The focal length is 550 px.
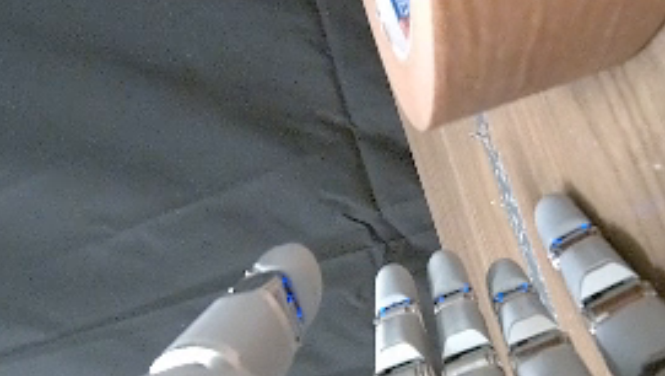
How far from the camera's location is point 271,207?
61.3cm

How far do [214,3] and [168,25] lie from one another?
5.9 cm

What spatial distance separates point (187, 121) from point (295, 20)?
16.1 centimetres

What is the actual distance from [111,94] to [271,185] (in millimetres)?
213

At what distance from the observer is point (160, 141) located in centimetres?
65.5

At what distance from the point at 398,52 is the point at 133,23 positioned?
0.618m

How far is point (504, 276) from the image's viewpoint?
14.5 centimetres

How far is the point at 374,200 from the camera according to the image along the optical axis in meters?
0.597

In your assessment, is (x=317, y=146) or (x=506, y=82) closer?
(x=506, y=82)

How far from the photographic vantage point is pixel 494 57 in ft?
0.353

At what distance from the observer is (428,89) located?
4.62 inches

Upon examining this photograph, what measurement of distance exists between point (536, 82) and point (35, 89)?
697 millimetres

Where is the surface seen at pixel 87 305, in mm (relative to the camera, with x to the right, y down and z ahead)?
(-266, 123, 617)

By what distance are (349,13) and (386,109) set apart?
0.375 feet

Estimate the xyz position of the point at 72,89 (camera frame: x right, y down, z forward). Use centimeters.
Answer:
(-29.3, -9.5, 69.1)

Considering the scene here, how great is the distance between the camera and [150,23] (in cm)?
70.0

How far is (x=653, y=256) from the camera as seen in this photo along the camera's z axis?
138 mm

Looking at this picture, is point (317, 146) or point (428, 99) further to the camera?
point (317, 146)

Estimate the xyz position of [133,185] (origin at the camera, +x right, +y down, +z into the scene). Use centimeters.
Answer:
(-21.8, 0.3, 64.6)

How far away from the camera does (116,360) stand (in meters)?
0.595
